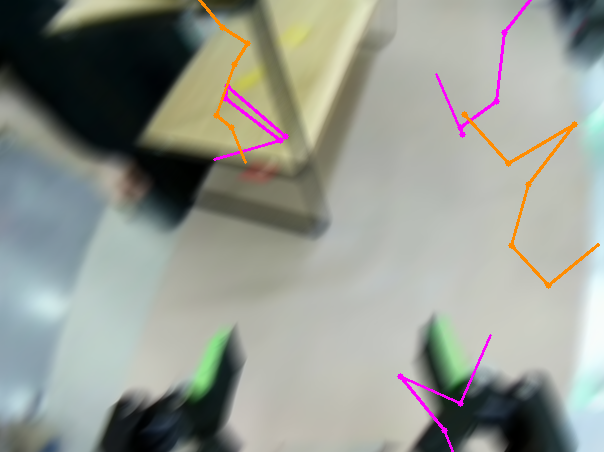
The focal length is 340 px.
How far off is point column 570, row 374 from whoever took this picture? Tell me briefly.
0.325 m, roughly.
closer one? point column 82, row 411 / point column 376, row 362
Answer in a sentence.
That's point column 376, row 362.
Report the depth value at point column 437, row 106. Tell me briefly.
Depth: 0.499 m.
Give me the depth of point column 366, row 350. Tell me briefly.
0.388 m, roughly.
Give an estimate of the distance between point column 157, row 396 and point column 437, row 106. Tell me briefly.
About 0.602 m, straight-line.
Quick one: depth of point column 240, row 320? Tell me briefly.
0.424 m or so.
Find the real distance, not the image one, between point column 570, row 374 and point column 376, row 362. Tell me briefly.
About 0.276 m, straight-line.
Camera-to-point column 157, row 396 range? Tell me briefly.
Somewhere near 0.397 m.
